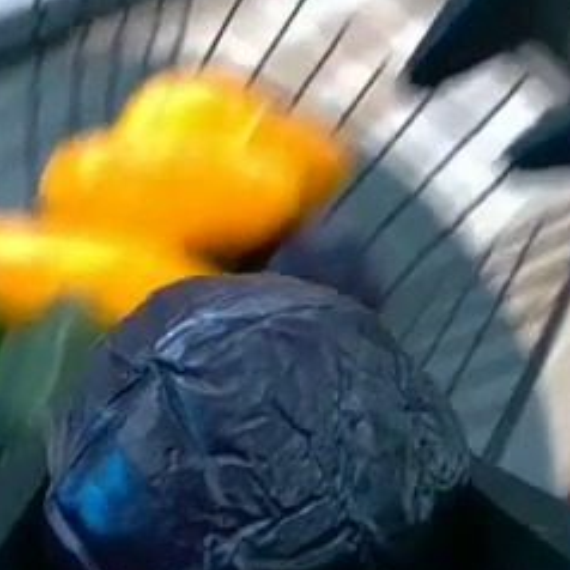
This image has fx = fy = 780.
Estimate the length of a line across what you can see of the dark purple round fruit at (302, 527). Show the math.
Real size ≈ 4.4 cm
Edges: (43, 516), (443, 533)
Size in the image = sqrt((443 - 43)^2 + (533 - 516)^2) = 400 px
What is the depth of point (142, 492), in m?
0.08
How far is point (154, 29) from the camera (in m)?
0.45
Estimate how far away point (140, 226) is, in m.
0.32
